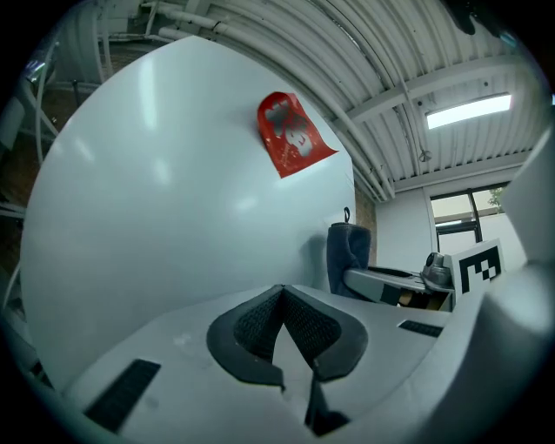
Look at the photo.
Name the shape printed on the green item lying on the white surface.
The patterned item there is red, not green.

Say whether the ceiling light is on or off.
The ceiling light is on.

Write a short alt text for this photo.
A fisheye view past a dark-tipped gripper shows a white surface with a red patterned item and a dark blue item, under a corrugated ceiling.

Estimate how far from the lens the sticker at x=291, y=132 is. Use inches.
About 6.7 inches.

